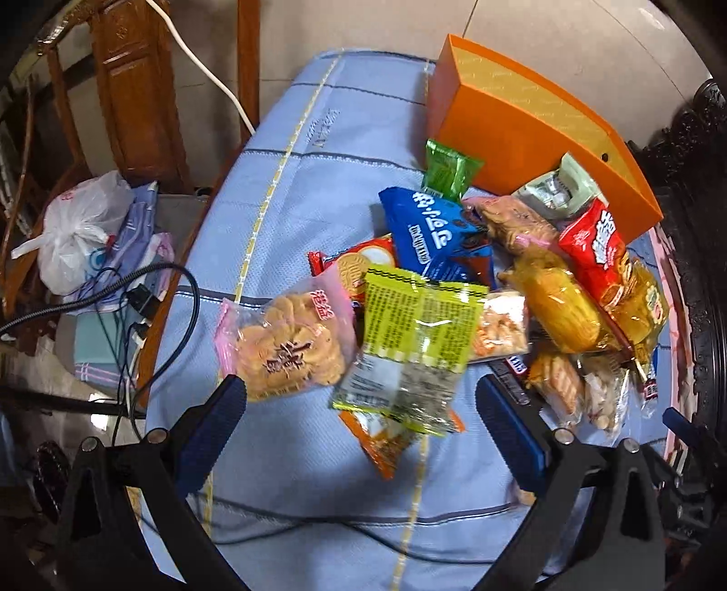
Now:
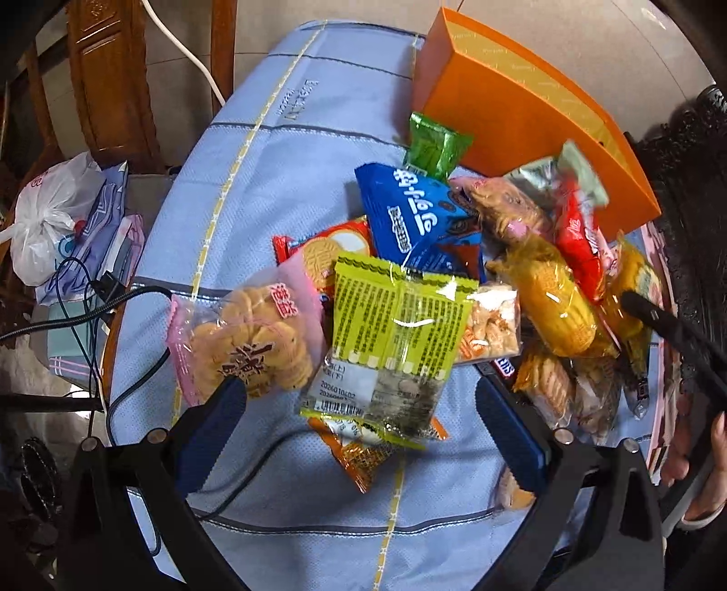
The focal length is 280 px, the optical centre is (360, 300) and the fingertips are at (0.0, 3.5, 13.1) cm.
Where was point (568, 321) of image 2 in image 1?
[571, 319]
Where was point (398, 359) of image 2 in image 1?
[421, 354]
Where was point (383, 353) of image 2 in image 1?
[408, 348]
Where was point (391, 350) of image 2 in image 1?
[414, 346]
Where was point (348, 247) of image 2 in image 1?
[376, 261]
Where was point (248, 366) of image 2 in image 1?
[289, 362]
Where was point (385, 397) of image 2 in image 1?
[410, 387]
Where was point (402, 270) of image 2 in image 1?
[423, 279]
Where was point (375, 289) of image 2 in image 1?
[400, 295]
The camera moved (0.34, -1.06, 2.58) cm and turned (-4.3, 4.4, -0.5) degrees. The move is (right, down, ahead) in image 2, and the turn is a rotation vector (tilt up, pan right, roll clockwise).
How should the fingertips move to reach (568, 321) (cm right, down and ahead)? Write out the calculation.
In image 1: (571, 319)
Lens distortion: too large to triangulate
Depth ≈ 15.0 cm
Right of the camera ≈ 14.0 cm
Down from the camera ≈ 1.4 cm
From the fingertips = (right, down, depth) − fingertips = (14.0, 1.4, 15.0) − (0.0, 3.5, 13.1) = (14.0, -2.1, 1.9) cm
Would the fingertips close on that exact spot? no
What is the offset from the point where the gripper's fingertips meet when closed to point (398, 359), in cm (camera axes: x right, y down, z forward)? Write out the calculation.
In image 1: (421, 354)
Lens distortion: small
Corrected for the turn = (421, 354) rotated by (4.3, -4.4, 0.5) degrees = (398, 332)
Parallax in y = 332 − 359 = -27 px
Pixels from centre = 332 − 300 = 32 px
Depth = (focal length × move down − pixels from centre × move ahead) ÷ parallax = (280 × (-1.06) − 32 × 2.58) ÷ (-27) = (-296.8 − 82.56) ÷ (-27) = -379.36 ÷ (-27) = 14.1 cm
Right of the camera = (x − centre x) × depth ÷ focal length = (398 − 360) × 14.1 ÷ 280 = 1.9 cm
Down from the camera = (y − centre y) × depth ÷ focal length = (359 − 300) × 14.1 ÷ 280 = 3.0 cm
From the fingertips = (right, down, depth) − fingertips = (1.9, 3.0, 14.1) − (0.0, 3.5, 13.1) = (1.9, -0.5, 1.0) cm
Would the fingertips close on that exact spot? maybe
